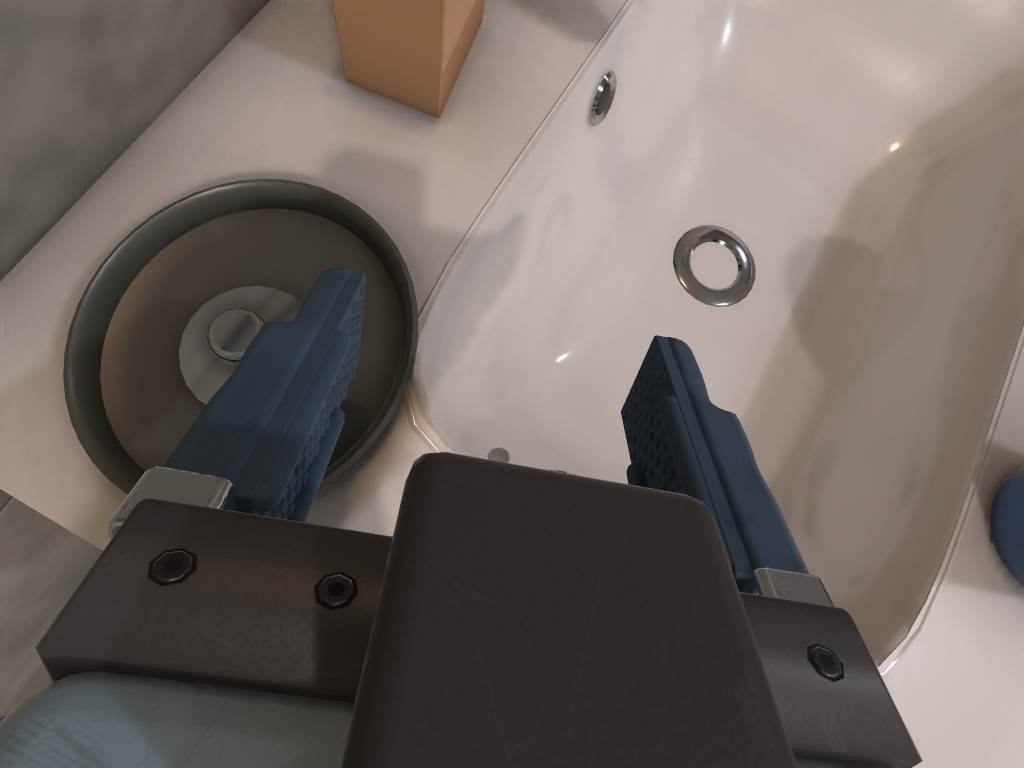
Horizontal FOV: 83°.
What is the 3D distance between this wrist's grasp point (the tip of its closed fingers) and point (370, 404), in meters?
0.086

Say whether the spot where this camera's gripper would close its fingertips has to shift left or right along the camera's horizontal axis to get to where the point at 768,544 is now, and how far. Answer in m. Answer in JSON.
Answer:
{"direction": "right", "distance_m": 0.047}

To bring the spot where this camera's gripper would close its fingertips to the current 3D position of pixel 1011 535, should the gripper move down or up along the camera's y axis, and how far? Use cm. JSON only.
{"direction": "down", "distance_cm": 7.5}

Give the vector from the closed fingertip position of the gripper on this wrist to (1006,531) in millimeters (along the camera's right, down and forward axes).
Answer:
(217, 74, 93)

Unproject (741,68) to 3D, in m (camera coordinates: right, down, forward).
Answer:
(0.165, -0.226, 0.413)

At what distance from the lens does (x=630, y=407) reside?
0.530 feet

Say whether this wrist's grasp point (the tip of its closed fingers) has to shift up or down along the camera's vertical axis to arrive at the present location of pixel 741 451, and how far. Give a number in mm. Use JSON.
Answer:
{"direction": "down", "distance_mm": 24}

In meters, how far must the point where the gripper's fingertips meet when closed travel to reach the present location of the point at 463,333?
0.131

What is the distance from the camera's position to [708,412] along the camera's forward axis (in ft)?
0.420

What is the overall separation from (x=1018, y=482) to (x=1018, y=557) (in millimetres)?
33

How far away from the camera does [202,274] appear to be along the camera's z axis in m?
0.226

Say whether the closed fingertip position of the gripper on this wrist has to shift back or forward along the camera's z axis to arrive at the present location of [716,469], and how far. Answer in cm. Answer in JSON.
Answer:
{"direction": "back", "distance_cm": 4.4}

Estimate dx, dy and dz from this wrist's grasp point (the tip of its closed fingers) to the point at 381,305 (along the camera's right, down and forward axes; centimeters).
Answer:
(-5.1, -2.2, 7.6)

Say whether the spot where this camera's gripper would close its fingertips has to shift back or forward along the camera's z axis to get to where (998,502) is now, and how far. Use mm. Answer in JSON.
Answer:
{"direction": "forward", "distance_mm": 100}

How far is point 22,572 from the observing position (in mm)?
339

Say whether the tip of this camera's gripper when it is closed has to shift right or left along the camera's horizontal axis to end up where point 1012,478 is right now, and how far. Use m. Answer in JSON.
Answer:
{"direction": "right", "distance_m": 0.229}

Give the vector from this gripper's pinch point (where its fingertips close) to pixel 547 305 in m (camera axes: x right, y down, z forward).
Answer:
(0.024, -0.037, 0.191)

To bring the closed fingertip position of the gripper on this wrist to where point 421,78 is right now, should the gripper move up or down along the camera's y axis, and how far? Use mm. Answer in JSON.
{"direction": "up", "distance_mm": 117}
